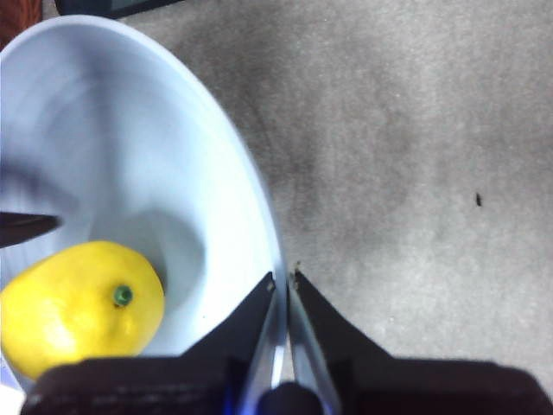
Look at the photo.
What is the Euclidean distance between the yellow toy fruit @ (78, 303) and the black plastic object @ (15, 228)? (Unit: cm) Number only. 5.3
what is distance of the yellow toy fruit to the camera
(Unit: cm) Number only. 15.5
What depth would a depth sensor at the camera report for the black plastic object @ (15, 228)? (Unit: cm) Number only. 17.6
